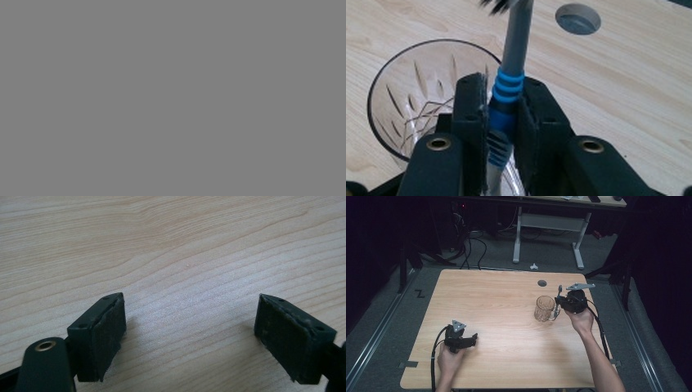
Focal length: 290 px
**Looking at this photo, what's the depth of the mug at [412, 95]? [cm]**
18.9 cm.

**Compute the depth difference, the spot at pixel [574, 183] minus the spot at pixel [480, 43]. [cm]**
-23.0 cm.

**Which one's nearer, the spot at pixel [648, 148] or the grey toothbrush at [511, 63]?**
The grey toothbrush at [511, 63].

